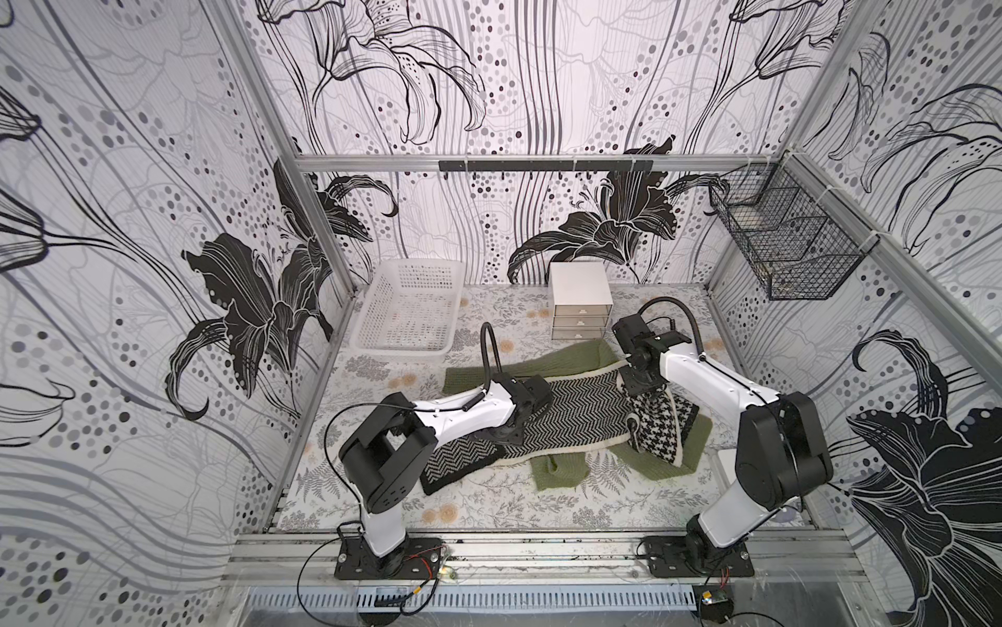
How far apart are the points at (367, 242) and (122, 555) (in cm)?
83.0
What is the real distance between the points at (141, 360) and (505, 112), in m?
0.815
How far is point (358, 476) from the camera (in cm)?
47.9
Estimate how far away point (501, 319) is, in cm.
115.1
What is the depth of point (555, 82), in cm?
81.8
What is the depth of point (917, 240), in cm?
64.2
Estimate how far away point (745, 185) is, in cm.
98.0
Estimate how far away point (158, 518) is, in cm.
61.2
